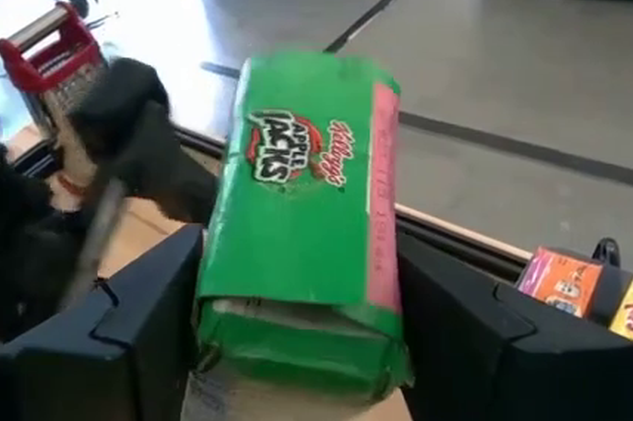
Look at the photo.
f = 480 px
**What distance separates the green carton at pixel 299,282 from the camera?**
~7.5 cm

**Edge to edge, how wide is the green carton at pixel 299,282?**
~3.2 cm

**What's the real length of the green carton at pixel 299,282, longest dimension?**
~6.3 cm

